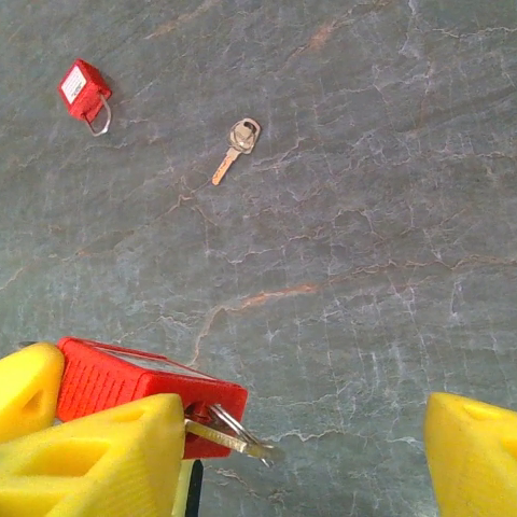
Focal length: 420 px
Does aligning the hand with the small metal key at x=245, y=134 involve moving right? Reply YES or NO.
NO

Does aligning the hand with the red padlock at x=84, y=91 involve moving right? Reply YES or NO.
NO

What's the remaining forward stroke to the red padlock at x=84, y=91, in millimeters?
333 millimeters

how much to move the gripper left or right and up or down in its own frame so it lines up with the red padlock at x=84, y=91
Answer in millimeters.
196 millimeters to the left and 41 millimeters up

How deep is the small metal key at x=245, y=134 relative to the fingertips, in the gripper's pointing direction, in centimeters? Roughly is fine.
23 centimeters

